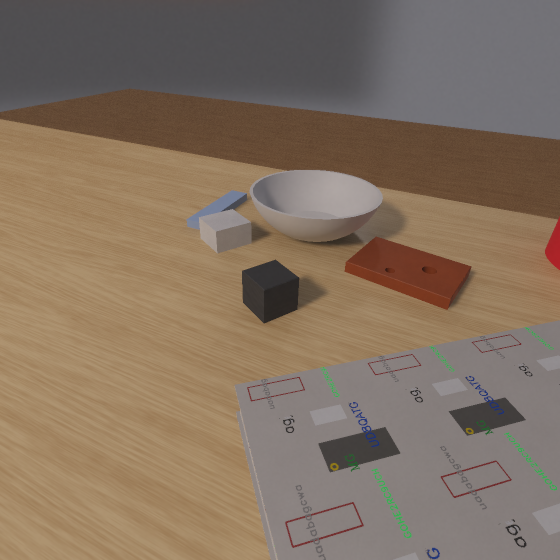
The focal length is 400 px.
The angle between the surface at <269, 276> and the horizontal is 0 deg.
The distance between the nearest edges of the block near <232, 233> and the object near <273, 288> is 3.0 inches.
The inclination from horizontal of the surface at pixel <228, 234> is 89 deg.
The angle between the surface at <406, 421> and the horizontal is 0 deg.
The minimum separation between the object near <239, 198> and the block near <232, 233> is 0.5 inches.
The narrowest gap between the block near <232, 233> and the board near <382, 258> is 3.6 inches.
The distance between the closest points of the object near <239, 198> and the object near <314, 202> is 1.6 inches.
